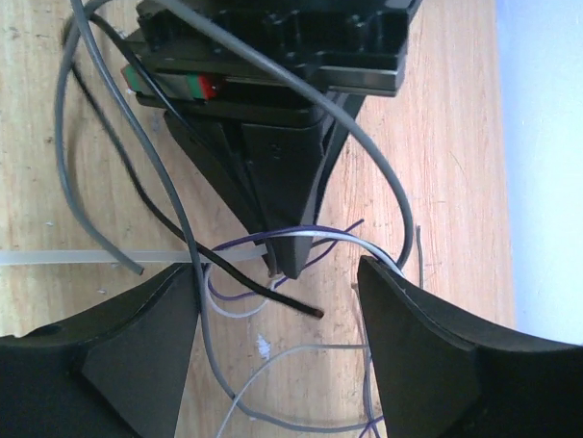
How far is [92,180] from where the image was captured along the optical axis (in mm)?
149

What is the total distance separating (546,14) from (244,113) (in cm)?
59.1

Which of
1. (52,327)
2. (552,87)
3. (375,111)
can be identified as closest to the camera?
(52,327)

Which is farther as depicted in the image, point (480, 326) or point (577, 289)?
point (577, 289)

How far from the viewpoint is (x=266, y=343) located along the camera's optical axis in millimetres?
208

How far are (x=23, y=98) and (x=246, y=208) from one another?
0.292 feet

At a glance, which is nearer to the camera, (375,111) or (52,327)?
(52,327)

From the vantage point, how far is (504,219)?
0.50m

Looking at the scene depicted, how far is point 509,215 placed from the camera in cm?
51.5

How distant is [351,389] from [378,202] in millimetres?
137

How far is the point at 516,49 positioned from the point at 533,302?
0.37 m

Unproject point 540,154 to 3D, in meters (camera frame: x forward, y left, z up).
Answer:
(0.528, -0.351, 0.091)

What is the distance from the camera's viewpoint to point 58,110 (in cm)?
14.1

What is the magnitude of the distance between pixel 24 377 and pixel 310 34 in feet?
0.29

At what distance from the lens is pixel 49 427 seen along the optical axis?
0.06m

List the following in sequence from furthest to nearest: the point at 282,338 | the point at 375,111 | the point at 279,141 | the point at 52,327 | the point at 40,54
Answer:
the point at 375,111, the point at 282,338, the point at 40,54, the point at 279,141, the point at 52,327

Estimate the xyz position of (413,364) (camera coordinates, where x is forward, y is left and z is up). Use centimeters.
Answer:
(8.5, -2.8, -3.3)

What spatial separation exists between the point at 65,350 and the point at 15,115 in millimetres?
110

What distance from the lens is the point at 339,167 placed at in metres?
0.26

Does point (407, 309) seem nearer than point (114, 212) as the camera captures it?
Yes

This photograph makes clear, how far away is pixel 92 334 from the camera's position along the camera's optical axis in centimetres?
7.3

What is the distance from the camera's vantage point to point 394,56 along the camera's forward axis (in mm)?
83

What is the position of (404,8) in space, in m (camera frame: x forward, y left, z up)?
(0.087, -0.026, 0.049)
